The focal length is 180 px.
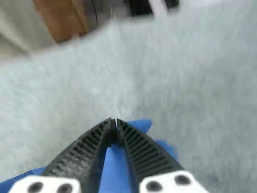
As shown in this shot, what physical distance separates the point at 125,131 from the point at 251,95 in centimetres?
24.1

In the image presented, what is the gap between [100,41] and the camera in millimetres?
348

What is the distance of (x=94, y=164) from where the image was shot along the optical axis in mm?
90

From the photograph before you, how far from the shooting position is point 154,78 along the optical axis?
0.307m

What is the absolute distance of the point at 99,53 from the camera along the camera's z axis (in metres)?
0.342

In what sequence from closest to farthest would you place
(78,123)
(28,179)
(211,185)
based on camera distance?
(28,179), (211,185), (78,123)

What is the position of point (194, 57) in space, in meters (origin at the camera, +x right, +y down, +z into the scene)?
(0.114, -0.060, 0.302)

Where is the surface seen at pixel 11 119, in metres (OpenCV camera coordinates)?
(-0.215, 0.048, 0.343)

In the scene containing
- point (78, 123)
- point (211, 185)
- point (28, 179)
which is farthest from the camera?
point (78, 123)

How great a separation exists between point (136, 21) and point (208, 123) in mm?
218

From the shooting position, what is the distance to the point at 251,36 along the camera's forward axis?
29.3 centimetres

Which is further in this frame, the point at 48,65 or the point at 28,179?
the point at 48,65

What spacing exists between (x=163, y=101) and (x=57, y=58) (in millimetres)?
220

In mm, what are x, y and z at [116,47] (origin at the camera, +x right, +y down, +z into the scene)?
(-17, -86, 337)

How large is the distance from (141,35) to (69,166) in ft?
0.949

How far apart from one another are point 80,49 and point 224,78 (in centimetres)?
25.8

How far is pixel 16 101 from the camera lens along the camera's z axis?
352 millimetres

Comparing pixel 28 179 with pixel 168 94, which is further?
pixel 168 94

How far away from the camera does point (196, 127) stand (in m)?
0.274

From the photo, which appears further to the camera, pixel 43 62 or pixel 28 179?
pixel 43 62

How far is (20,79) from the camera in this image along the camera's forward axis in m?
0.364

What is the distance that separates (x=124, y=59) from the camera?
1.073 ft

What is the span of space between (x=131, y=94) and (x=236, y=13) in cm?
22.3
